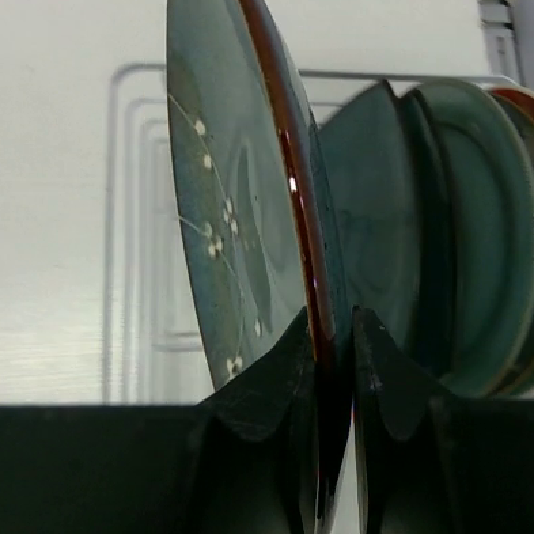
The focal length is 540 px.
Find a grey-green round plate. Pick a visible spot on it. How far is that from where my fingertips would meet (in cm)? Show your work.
Where the fingertips would meet: at (336, 316), depth ≈ 14.9 cm
Grey-green round plate: at (487, 165), depth ≈ 30.5 cm
Forward = object depth - fingertip depth = 30.5 - 14.9 = 15.6 cm
Right of the fingertips ≈ 8.6 cm
Down from the fingertips ≈ -6.4 cm
Straight-line distance = √(forward² + right² + down²) = √(15.6² + 8.6² + (-6.4)²) = 18.9 cm
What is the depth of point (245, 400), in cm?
8.1
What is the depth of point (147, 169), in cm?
46.1
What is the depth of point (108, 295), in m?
0.43
